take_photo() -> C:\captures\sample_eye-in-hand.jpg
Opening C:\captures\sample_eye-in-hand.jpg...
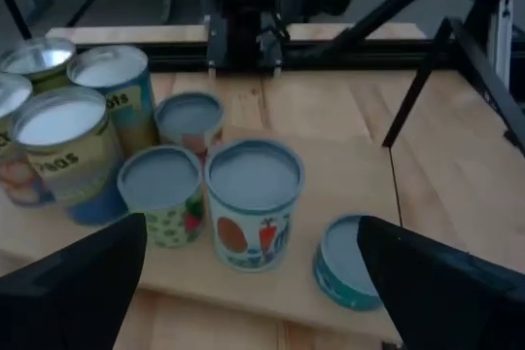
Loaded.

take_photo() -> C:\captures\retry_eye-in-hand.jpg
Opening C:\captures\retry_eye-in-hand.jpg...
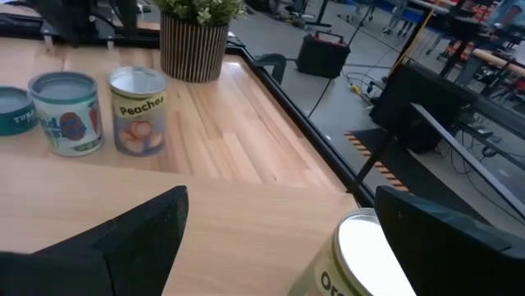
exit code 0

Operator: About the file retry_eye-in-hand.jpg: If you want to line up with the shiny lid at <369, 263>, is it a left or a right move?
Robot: right
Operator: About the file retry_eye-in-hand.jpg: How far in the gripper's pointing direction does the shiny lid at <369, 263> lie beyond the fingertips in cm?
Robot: 1.7 centimetres
